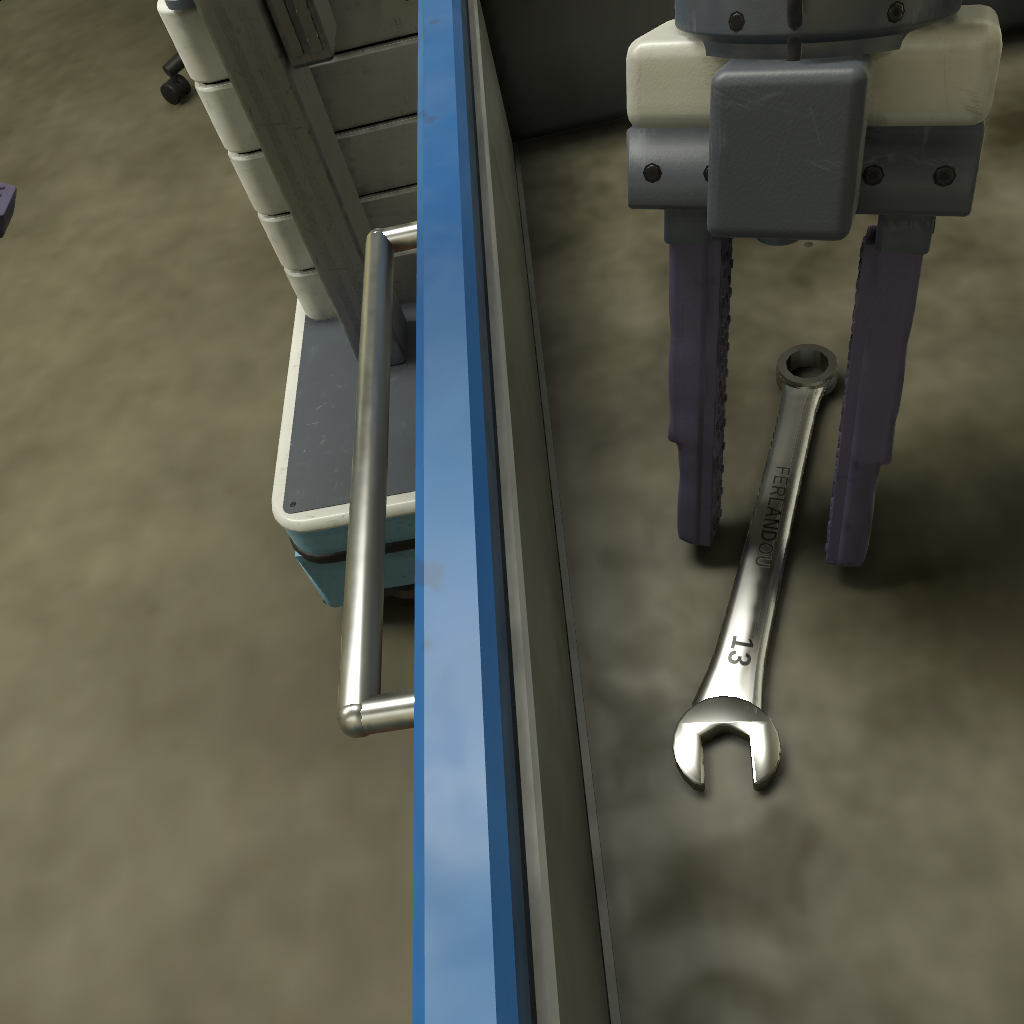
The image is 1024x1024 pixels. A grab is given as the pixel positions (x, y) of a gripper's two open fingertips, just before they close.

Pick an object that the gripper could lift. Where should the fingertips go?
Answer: [[712, 534], [825, 553]]

